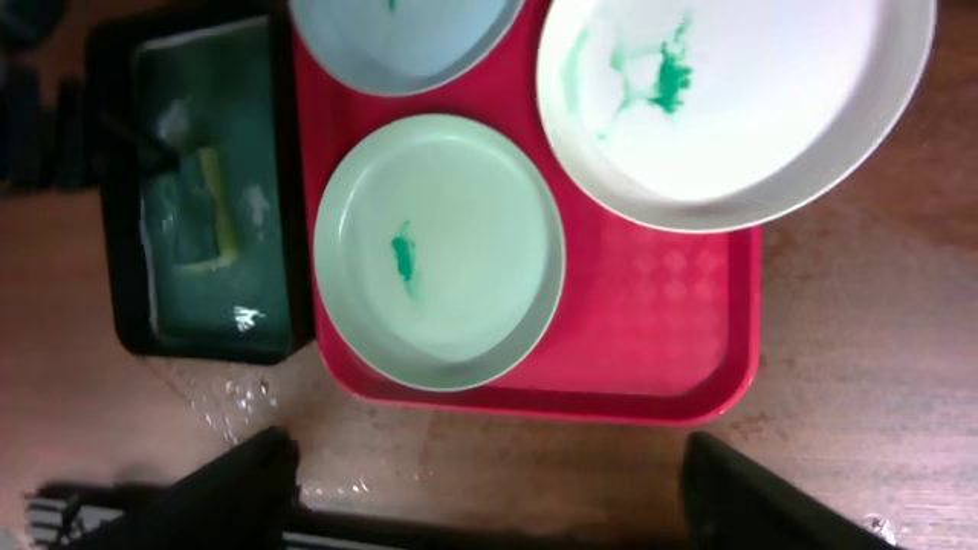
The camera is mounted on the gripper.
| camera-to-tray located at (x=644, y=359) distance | 31.8 cm |
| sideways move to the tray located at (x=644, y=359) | 10.1 cm to the right |
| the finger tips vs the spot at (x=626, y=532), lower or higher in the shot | higher |
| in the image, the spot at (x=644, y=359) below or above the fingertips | above |
